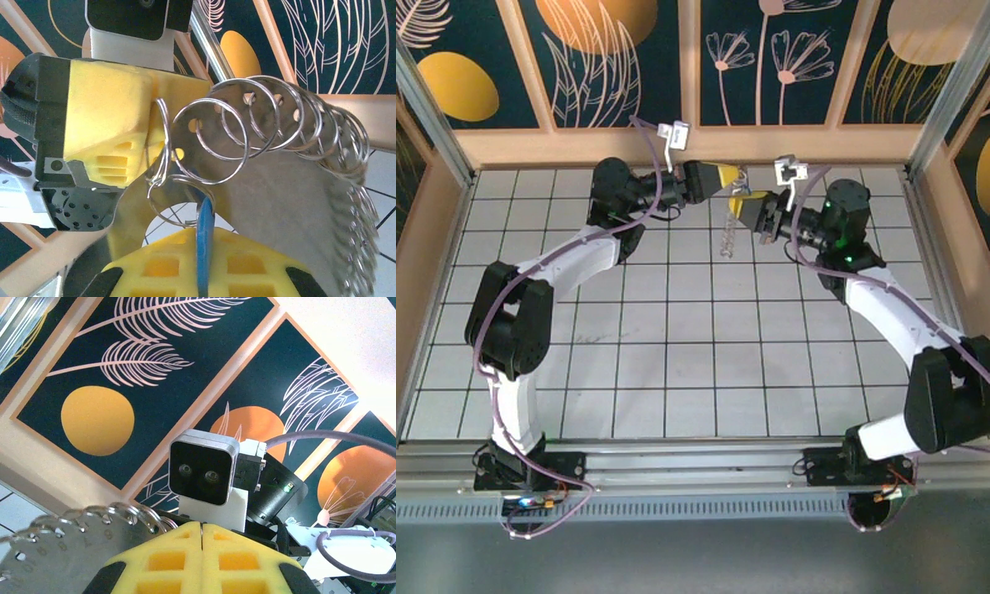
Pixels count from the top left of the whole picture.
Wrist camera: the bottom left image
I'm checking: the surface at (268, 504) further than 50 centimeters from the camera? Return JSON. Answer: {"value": false}
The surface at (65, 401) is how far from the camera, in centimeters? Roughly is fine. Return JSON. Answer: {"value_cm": 59}
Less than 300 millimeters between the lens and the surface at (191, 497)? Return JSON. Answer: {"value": true}
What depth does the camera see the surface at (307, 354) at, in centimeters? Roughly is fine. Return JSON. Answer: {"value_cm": 62}
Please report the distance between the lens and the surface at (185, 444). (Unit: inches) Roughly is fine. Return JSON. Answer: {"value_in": 6}
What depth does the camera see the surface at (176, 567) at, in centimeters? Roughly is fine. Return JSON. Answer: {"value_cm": 7}
